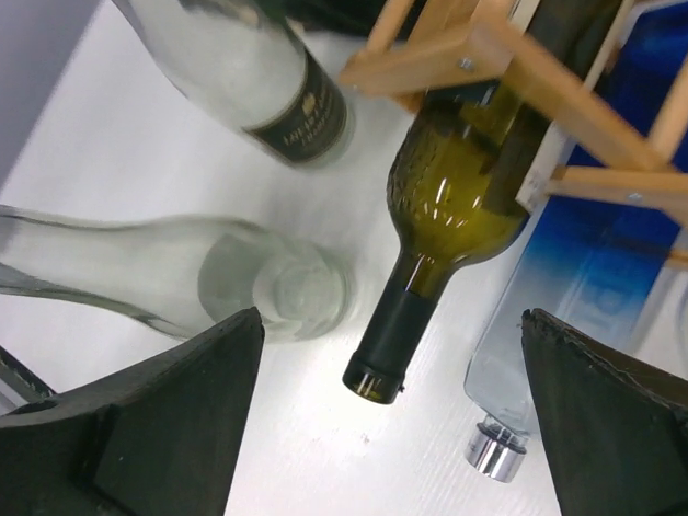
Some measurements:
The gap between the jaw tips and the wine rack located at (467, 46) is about 0.09m.
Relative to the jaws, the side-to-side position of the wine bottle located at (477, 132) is 0.04m to the right.
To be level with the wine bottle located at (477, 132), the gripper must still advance 0.10m.
